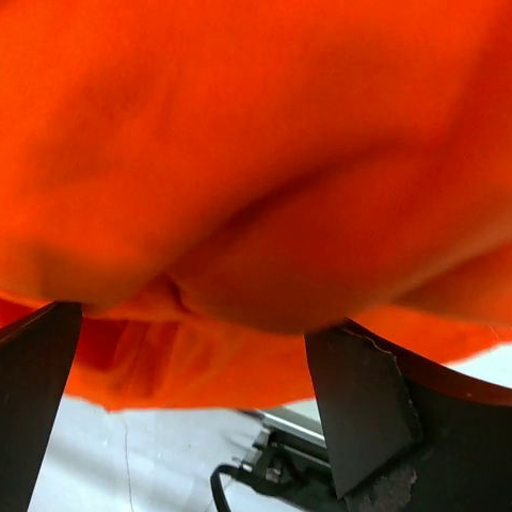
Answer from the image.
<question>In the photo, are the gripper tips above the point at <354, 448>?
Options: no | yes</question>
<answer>yes</answer>
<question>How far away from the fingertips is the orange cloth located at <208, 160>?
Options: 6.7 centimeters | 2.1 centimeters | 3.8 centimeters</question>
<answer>6.7 centimeters</answer>
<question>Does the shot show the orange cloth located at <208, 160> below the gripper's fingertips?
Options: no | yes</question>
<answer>no</answer>
